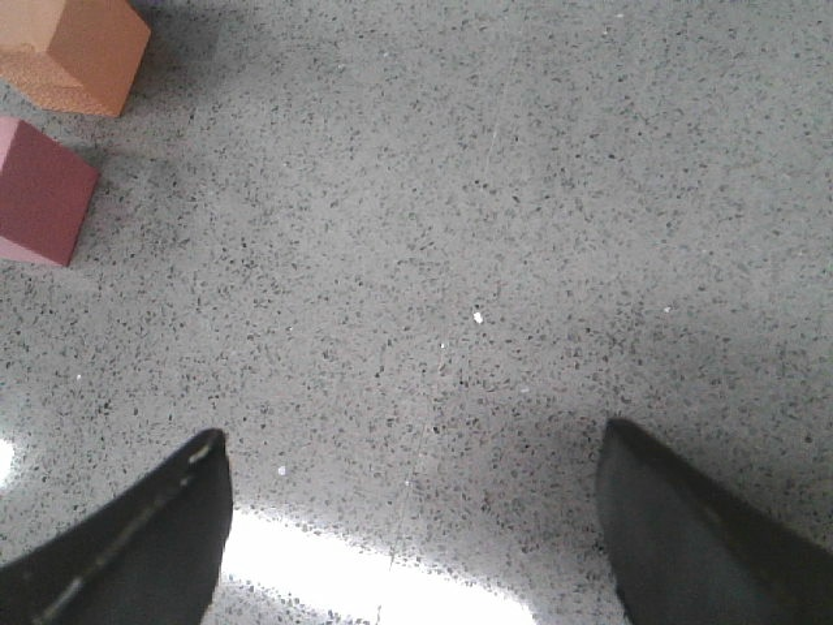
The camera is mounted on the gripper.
Prompt: Does nudging the bright glare strip located at column 314, row 567 on its right side, as the camera sees it, move it closer or farther, relative to the pink block located at column 47, row 185?
Response: closer

Prompt: If an object at the centre and the pink block located at column 47, row 185 were listed from right to left, would the pink block located at column 47, row 185 be listed after or before the centre object?
Response: after

Prompt: Tap the orange block located at column 70, row 52 on its right side, camera view. Does the orange block located at column 70, row 52 end up farther or closer, relative to the bright glare strip located at column 314, row 567?
Response: farther

Prompt: Which of the orange block located at column 70, row 52 or the bright glare strip located at column 314, row 567 sits with a smaller gap to the image's lower border?
Response: the bright glare strip

Prompt: Is the pixel column number of the orange block located at column 70, row 52 higher than that of the image's centre column?
Response: no

